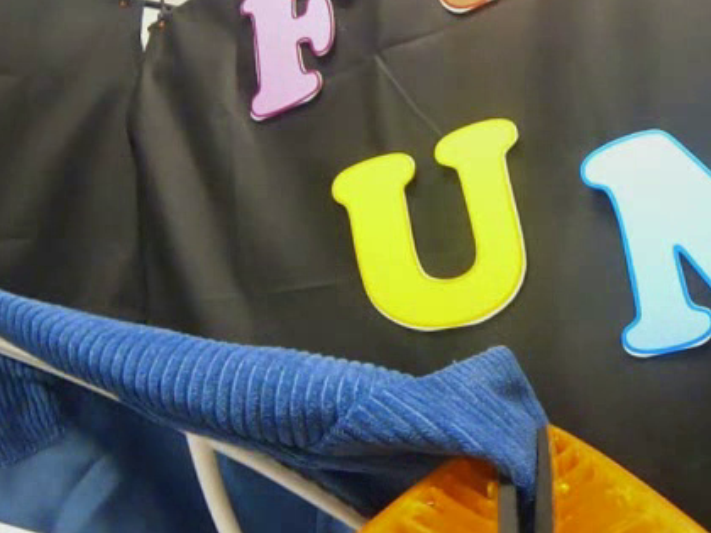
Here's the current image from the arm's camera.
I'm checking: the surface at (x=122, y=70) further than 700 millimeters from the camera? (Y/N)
Y
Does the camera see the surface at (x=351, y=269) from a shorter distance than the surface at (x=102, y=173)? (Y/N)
Y
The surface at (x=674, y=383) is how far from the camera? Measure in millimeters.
Around 558 millimeters.
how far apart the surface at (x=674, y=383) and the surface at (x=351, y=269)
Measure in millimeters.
Around 531 millimeters, point to point.
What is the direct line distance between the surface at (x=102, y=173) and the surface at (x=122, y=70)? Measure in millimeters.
Estimated: 328 millimeters.
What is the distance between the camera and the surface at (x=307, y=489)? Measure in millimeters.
About 156 millimeters.
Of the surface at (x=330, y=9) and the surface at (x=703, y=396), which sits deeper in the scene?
That would be the surface at (x=330, y=9).
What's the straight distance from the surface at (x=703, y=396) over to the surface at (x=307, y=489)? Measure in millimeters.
Roughly 571 millimeters in a straight line.
